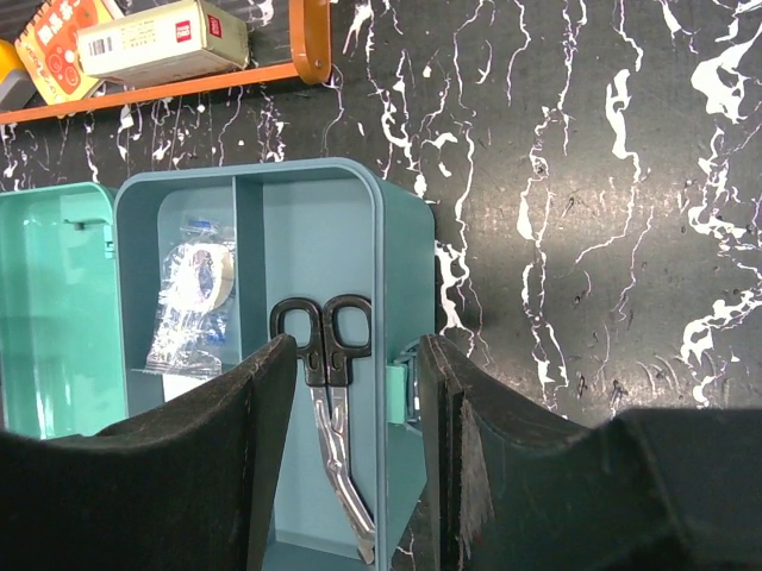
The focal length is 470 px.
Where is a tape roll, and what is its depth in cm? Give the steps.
Position in the image: (205, 276)
Opposite edges: (200, 312), (206, 242)
Size in pixels = √((206 - 200)² + (312 - 242)²) = 70 px
Real size ≈ 3.9 cm
Depth = focal length × real size / size in pixels = 470 × 3.9 / 70 = 26.2 cm
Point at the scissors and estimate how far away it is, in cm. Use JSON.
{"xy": [326, 357], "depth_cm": 24.3}
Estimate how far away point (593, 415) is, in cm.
30.3
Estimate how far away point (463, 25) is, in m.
0.307
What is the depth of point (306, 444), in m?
0.257
